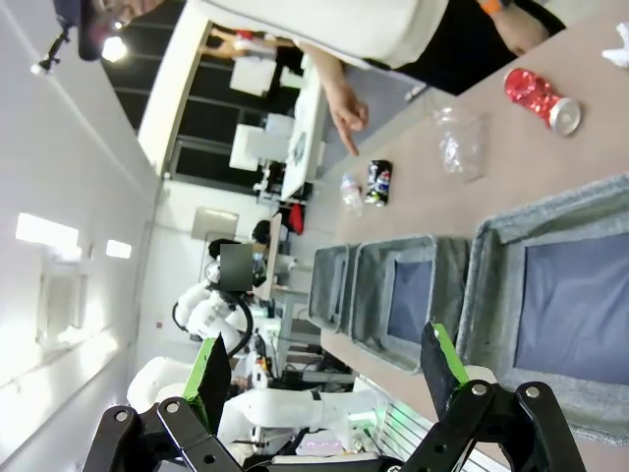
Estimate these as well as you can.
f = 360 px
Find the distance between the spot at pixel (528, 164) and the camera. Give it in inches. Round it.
It's roughly 17 inches from the lens.
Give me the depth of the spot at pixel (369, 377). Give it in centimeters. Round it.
The spot at pixel (369, 377) sits about 80 centimeters away.
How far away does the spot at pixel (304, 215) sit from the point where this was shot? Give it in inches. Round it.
205 inches from the camera.
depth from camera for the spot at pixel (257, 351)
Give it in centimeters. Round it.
Around 267 centimeters.
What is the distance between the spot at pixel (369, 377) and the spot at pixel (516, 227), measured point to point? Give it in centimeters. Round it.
Roughly 54 centimeters.
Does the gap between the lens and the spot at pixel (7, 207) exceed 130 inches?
no
